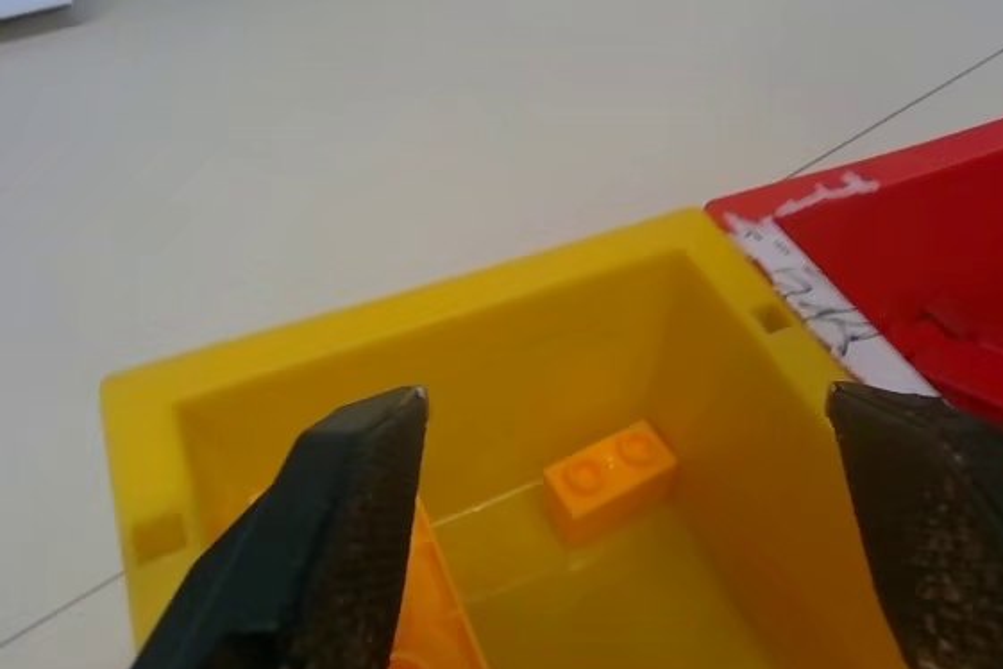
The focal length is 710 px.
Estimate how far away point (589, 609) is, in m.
0.173
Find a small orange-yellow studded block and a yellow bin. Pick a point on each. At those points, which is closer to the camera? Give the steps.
Small orange-yellow studded block: at (612, 478), depth ≈ 17.5 cm
Yellow bin: at (449, 324), depth ≈ 13.1 cm
Compare the depths: 13.1 < 17.5
Closer to the camera: yellow bin
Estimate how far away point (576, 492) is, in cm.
17.3
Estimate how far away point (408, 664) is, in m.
0.122
